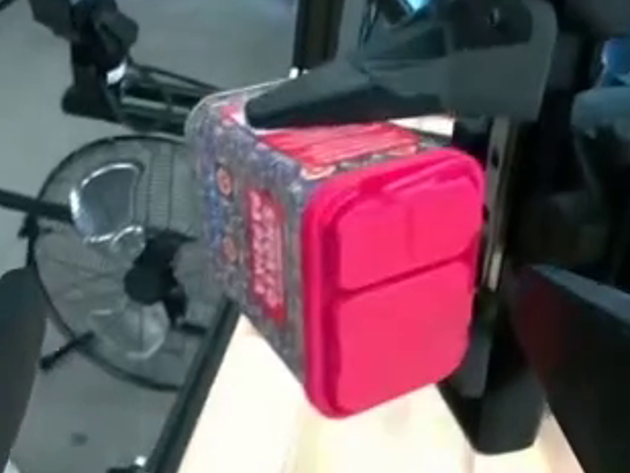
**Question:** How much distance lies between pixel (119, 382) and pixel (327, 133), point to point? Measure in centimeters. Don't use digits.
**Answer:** One hundred thirty-seven centimetres.

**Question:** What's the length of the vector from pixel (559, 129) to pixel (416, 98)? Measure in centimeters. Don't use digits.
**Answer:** Five centimetres.

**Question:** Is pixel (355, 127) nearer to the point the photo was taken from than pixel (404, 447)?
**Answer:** Yep.

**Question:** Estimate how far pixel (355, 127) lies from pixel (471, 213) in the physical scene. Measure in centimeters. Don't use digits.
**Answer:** Four centimetres.

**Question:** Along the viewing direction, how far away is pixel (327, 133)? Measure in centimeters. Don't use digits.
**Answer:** Seventeen centimetres.

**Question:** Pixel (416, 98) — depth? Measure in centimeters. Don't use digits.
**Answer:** Eighteen centimetres.

